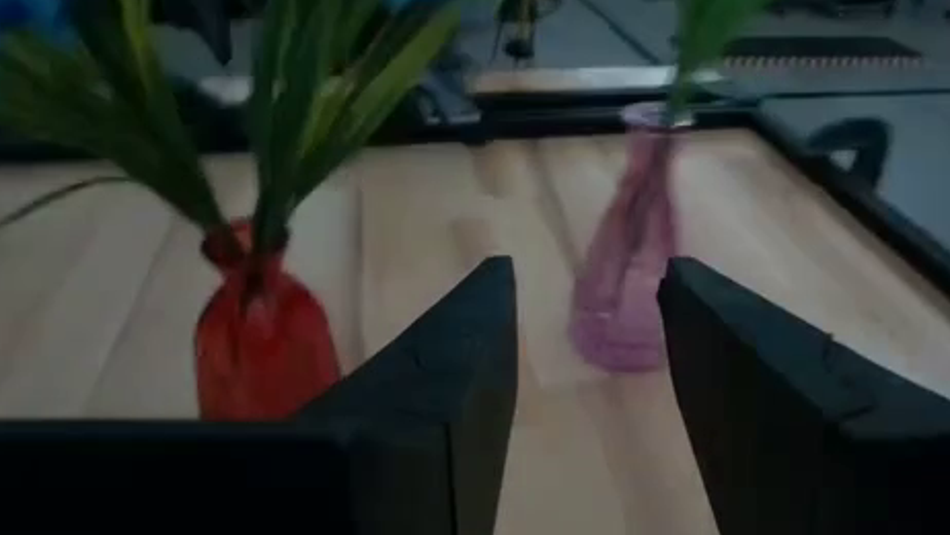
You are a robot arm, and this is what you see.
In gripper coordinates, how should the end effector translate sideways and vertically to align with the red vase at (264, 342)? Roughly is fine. left: 12 cm, down: 11 cm
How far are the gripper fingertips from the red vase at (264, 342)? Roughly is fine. 22 cm
